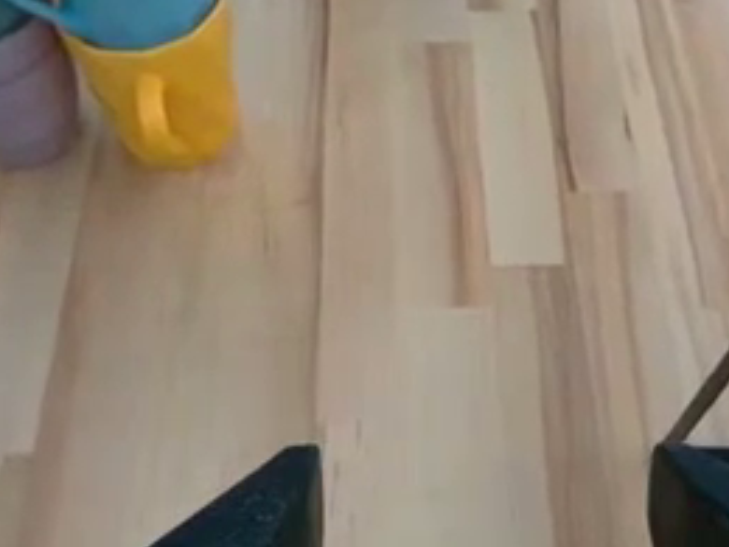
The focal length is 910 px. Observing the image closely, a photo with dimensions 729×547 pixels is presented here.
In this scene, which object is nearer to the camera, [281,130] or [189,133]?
[189,133]

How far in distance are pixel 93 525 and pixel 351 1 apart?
0.381 meters

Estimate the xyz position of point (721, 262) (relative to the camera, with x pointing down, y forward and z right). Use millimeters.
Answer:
(-6, 496, 199)

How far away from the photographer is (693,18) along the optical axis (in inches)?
23.86

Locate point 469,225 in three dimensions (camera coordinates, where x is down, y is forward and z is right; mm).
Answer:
(-27, 516, 60)

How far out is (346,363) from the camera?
1.542 feet

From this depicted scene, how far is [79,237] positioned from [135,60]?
113mm

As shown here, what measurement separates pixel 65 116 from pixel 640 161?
1.107 ft

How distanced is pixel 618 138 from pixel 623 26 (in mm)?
100

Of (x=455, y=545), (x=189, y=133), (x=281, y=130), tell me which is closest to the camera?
(x=455, y=545)

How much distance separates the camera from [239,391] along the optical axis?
0.463 meters

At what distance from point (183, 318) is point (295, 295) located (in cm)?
6.1

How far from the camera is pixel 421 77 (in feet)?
1.912

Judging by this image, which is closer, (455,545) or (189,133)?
(455,545)

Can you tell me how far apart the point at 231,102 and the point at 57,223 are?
121 millimetres

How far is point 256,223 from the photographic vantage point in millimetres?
523

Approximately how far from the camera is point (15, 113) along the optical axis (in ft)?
1.665

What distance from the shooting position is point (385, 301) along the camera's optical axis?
49.0cm

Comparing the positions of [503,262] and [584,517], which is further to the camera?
[503,262]

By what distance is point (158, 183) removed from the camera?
1.776 feet

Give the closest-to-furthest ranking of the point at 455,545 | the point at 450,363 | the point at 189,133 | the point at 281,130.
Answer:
the point at 455,545 → the point at 450,363 → the point at 189,133 → the point at 281,130

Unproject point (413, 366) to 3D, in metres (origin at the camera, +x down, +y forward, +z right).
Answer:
(0.048, 0.467, 0.026)

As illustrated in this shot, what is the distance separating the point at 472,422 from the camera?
17.67 inches
